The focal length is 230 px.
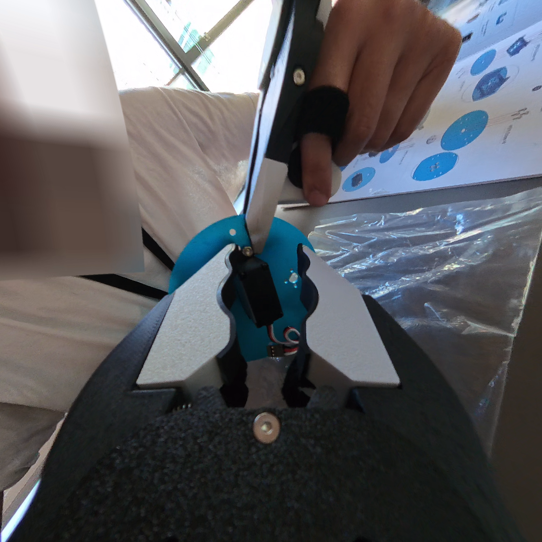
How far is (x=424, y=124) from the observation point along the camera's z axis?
0.836 feet

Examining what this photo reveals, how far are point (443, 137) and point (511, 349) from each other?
21.1cm

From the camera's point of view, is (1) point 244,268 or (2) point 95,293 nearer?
(1) point 244,268

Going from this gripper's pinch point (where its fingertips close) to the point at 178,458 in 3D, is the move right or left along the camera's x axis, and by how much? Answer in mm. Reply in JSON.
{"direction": "left", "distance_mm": 18}

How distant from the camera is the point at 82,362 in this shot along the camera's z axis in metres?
0.270

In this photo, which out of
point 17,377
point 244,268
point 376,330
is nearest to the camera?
point 376,330

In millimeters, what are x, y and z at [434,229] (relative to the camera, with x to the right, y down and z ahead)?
(127, -32, 177)

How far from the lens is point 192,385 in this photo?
2.50 inches

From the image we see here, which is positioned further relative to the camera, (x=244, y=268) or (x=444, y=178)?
(x=444, y=178)

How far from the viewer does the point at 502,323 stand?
0.397 feet

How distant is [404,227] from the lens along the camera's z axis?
0.643 feet

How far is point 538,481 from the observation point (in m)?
0.089

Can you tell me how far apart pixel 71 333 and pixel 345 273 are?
30.6 cm

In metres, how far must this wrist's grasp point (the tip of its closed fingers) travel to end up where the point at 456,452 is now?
0.124

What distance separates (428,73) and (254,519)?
200 mm

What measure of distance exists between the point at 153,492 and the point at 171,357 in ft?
0.106

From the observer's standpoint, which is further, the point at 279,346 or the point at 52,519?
the point at 279,346

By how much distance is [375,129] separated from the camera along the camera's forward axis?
140mm

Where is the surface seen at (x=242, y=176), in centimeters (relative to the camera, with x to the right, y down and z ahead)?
(-5.2, -17.0, 40.7)

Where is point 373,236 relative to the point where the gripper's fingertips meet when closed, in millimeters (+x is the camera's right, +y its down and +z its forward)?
(96, -16, 59)

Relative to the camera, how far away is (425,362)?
6.7 cm

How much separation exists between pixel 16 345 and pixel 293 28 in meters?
0.340

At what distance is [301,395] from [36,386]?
276 millimetres

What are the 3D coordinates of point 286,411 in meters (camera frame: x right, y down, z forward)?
(0.004, 0.032, 0.052)

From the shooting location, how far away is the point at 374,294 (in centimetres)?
17.8

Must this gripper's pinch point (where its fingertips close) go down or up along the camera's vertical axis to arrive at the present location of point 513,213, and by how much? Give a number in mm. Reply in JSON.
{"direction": "up", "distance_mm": 22}

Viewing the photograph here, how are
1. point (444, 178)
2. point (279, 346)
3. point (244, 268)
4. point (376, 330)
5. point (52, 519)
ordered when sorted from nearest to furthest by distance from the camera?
1. point (52, 519)
2. point (376, 330)
3. point (244, 268)
4. point (279, 346)
5. point (444, 178)
